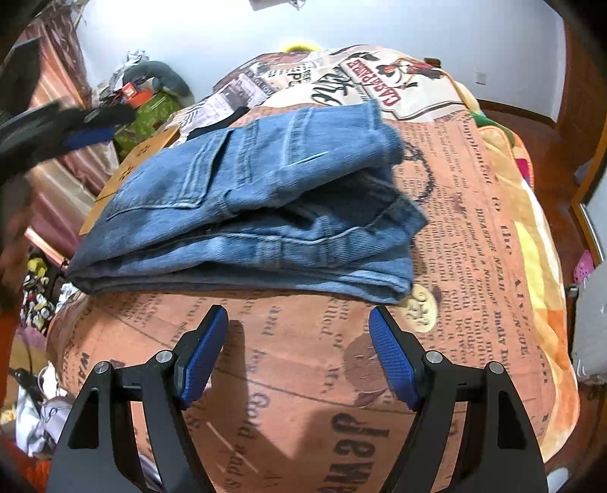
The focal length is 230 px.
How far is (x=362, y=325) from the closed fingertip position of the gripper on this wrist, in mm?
39

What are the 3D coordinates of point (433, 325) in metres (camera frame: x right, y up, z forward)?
(0.095, -0.052, 0.137)

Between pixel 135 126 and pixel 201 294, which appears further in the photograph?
pixel 135 126

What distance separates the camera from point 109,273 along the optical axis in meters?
0.138

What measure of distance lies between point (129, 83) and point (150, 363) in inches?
73.56

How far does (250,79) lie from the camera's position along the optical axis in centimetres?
59.3

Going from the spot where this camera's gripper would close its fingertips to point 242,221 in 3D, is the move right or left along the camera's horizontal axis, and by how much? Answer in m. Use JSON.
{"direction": "left", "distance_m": 0.032}

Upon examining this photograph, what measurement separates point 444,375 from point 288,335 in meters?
0.084

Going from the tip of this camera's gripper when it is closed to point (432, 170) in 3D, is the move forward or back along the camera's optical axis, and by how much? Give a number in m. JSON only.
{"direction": "forward", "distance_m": 0.123}

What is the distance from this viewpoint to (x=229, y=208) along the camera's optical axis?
0.394ft

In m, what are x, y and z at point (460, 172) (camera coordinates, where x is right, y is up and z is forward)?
(0.217, 0.105, 0.243)

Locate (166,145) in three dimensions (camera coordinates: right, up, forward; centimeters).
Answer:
(-49.1, 39.8, 72.1)

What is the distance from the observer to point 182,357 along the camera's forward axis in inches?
2.80

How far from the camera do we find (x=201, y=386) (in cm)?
7.0

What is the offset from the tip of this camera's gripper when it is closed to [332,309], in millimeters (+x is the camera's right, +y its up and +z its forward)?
(20, 2, 8)

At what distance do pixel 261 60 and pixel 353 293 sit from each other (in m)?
0.864

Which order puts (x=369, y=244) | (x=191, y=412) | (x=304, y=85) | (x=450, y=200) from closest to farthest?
(x=191, y=412) < (x=369, y=244) < (x=450, y=200) < (x=304, y=85)

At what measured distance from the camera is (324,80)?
44.8 centimetres

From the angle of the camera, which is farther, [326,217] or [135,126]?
[135,126]

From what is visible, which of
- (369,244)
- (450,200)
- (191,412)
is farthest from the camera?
(450,200)

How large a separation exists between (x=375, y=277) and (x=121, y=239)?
0.566 ft

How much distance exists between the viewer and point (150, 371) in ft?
0.199

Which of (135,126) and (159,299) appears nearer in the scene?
(159,299)

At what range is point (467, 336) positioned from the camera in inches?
4.93

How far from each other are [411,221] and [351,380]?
3.88 inches

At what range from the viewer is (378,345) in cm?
9.6

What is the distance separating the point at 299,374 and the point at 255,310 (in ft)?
0.153
